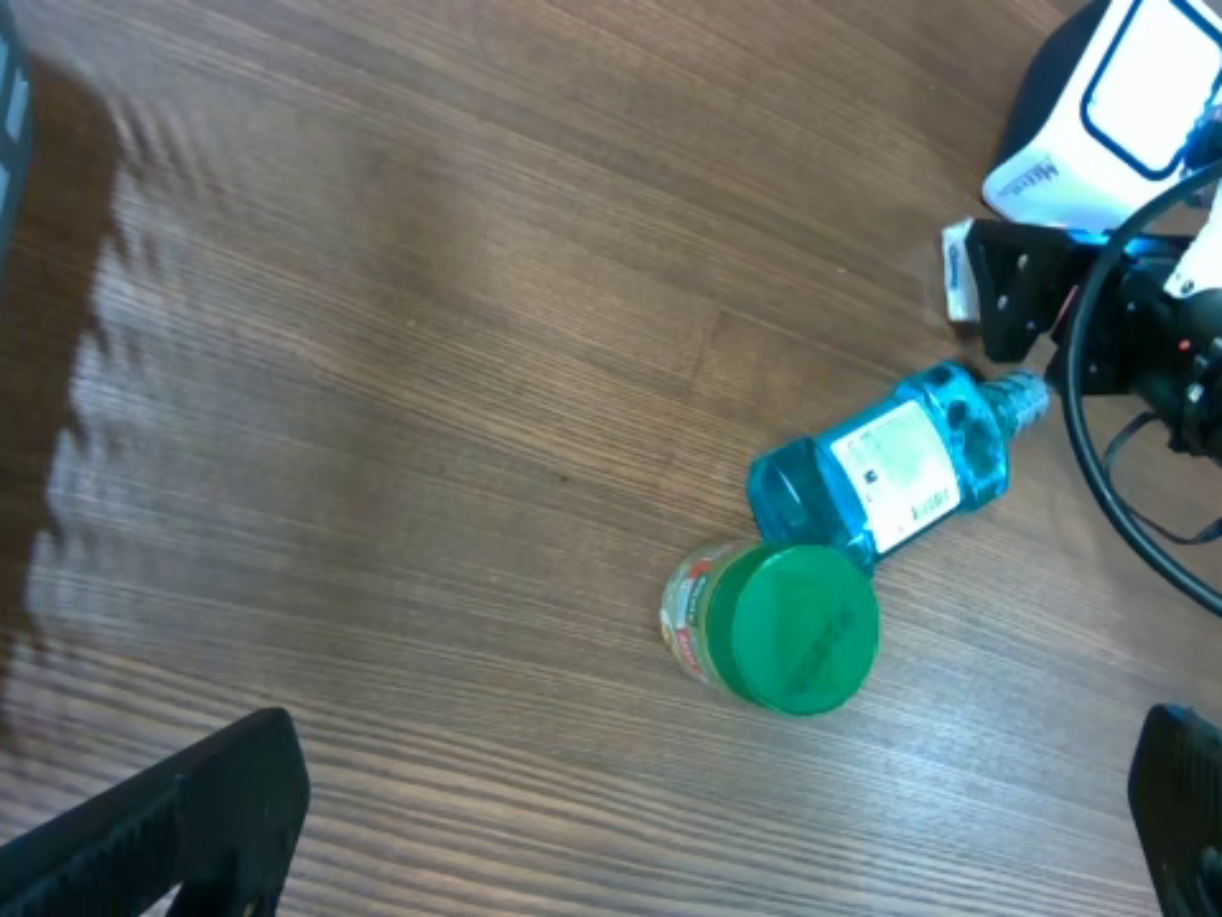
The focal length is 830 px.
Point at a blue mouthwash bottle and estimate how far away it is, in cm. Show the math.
Position in the image: (859, 485)
Edge pixels: (874, 405), (936, 520)
Size in the image = √((936 − 874)² + (520 − 405)²) = 131 px
Actual size ≈ 6.4 cm
Depth = focal length × actual size / size in the image = 830 × 6.4 / 131 = 40.5 cm
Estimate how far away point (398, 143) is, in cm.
35.5
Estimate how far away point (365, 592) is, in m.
0.334
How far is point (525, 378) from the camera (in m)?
0.367
